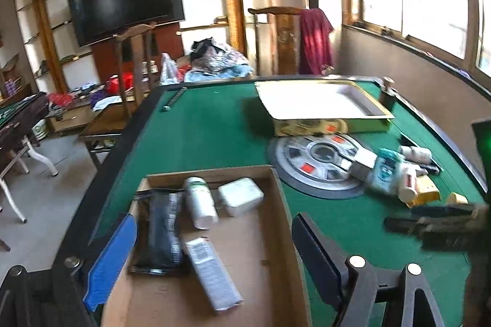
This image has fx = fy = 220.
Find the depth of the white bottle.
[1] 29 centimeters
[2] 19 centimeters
[1]
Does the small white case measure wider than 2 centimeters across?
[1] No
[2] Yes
[2]
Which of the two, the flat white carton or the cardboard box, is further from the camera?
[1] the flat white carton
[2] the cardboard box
[2]
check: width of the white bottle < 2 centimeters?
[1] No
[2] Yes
[1]
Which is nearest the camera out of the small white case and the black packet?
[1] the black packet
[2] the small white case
[1]
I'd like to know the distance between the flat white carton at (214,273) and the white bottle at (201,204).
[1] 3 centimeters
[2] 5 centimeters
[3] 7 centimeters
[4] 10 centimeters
[4]
